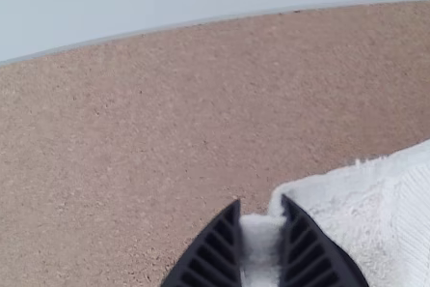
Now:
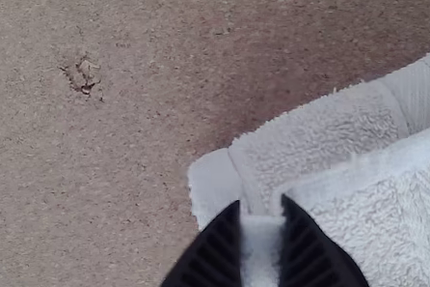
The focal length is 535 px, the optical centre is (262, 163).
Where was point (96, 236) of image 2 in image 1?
out of view
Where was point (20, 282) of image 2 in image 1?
out of view
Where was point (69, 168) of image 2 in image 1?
out of view
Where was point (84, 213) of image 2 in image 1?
out of view
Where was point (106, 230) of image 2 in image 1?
out of view
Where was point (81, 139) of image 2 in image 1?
out of view
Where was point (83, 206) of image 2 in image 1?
out of view
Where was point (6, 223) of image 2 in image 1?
out of view
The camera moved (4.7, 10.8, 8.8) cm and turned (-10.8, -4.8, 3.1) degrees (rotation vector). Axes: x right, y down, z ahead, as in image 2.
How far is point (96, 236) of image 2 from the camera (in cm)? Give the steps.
Match in image 1: out of view, so can't triangulate
Depth: about 18.5 cm
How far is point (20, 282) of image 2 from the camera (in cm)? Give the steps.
Match in image 1: out of view, so can't triangulate
Depth: about 18.6 cm
